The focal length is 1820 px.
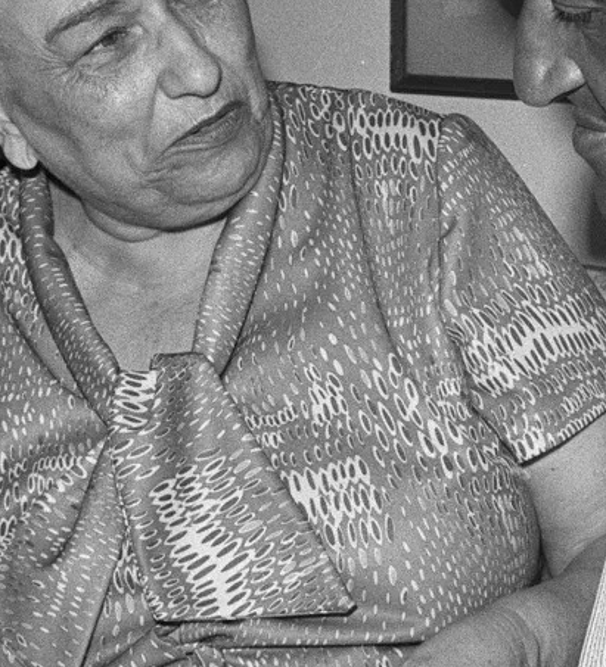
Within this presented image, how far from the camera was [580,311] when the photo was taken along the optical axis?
62.3 inches

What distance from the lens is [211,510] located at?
1.53 metres

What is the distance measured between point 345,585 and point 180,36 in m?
0.48

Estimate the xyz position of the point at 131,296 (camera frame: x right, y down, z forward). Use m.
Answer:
(-0.15, -0.03, 1.66)

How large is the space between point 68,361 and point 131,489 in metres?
0.14

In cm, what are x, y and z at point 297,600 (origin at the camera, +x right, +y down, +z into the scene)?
(0, 22, 151)

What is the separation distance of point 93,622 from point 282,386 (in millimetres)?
252

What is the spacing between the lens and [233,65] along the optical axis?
1.57m

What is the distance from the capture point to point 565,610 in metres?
1.48

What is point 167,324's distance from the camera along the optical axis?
5.37ft

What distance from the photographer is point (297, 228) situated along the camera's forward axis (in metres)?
1.60

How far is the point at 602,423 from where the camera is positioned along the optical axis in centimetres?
155

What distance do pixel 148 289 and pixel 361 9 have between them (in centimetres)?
135

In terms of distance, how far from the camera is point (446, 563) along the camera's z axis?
1.52 meters

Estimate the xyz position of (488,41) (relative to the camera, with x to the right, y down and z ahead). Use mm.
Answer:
(281, -441, 2731)

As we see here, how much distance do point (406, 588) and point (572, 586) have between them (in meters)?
0.14

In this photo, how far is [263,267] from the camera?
1.60 m

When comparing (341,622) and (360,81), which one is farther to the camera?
(360,81)

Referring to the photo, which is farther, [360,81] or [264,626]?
[360,81]

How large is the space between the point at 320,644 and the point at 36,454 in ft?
0.99
